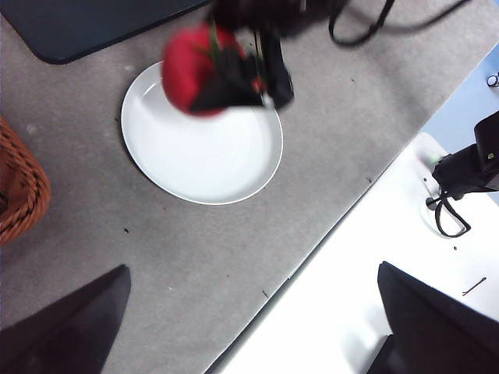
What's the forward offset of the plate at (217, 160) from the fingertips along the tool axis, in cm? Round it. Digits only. 29
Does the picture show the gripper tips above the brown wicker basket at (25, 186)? no
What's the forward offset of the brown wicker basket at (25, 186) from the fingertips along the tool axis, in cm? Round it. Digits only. 16
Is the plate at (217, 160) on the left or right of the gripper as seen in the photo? left
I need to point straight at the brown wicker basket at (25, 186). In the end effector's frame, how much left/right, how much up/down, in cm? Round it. 18 to the left, 3 down
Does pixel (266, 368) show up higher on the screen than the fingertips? no
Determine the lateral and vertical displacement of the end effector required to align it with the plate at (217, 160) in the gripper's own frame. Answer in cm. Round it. 5 to the left, 4 down
